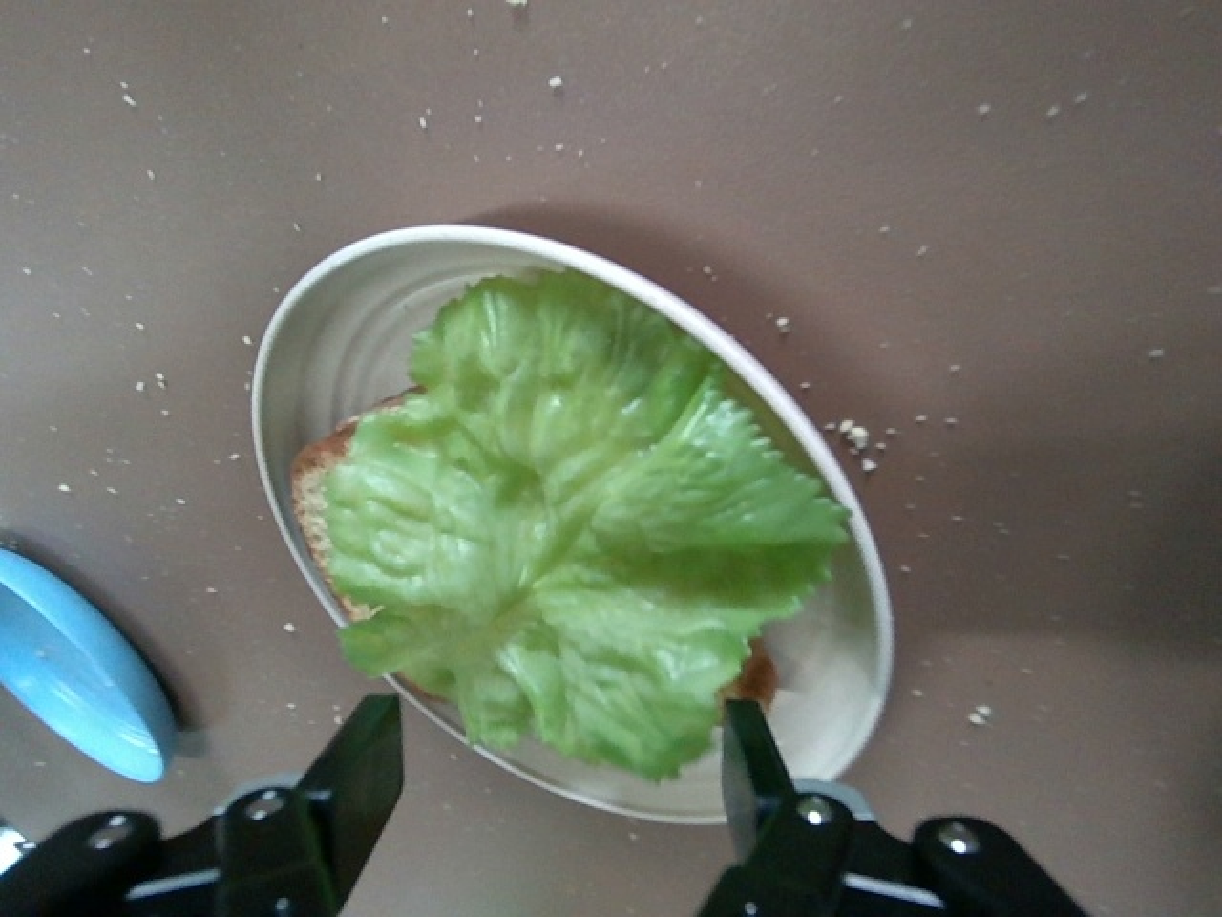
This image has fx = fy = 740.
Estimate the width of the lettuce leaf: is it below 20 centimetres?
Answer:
Yes.
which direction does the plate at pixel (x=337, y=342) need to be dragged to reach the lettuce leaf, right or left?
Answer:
Right.
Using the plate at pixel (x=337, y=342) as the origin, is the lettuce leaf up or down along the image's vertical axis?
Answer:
Down.
